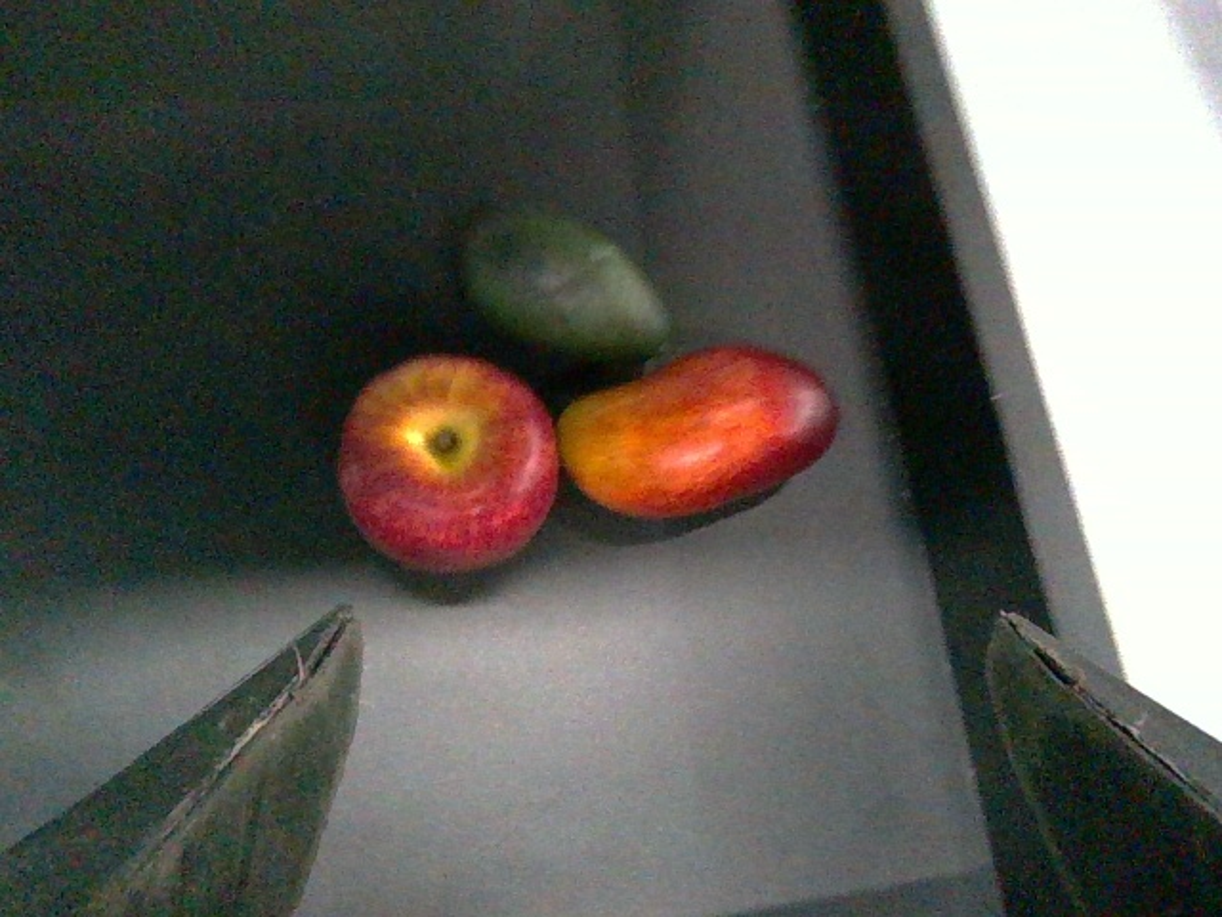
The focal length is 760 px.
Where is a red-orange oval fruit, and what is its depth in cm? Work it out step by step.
Location: (728, 421)
Edge pixels: (577, 483), (823, 383)
Size in the image = sqrt((823 - 577)^2 + (483 - 383)^2) = 266 px
Actual size ≈ 11.2 cm
Depth = focal length * actual size / size in the image = 760 * 11.2 / 266 = 32.0 cm
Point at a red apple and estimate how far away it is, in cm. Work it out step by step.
Location: (447, 449)
Edge pixels: (338, 464), (556, 464)
Size in the image = 556 - 338 = 218 px
Actual size ≈ 7.5 cm
Depth = focal length * actual size / size in the image = 760 * 7.5 / 218 = 26.1 cm
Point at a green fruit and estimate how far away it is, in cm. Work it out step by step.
Location: (548, 277)
Edge pixels: (465, 252), (669, 320)
Size in the image = sqrt((669 - 465)^2 + (320 - 252)^2) = 215 px
Actual size ≈ 9.1 cm
Depth = focal length * actual size / size in the image = 760 * 9.1 / 215 = 32.2 cm
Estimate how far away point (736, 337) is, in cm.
36.7
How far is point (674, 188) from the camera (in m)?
0.389
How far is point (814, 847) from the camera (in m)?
0.308
